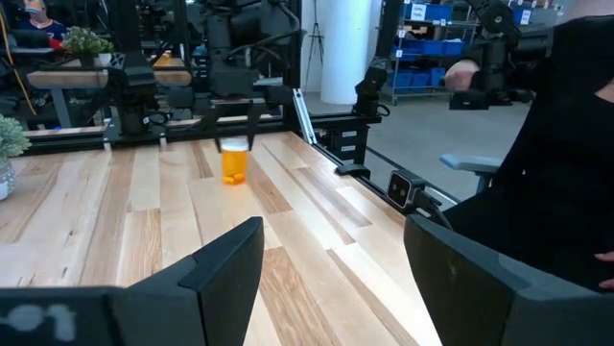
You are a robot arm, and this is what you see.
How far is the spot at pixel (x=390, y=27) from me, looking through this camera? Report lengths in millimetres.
735 mm
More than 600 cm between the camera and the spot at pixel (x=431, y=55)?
No
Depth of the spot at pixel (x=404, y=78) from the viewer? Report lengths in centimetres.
433.1 cm
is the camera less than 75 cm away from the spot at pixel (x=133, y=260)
Yes
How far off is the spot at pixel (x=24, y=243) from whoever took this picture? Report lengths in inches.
14.3 in
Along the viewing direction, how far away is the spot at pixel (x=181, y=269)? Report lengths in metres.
0.068 m
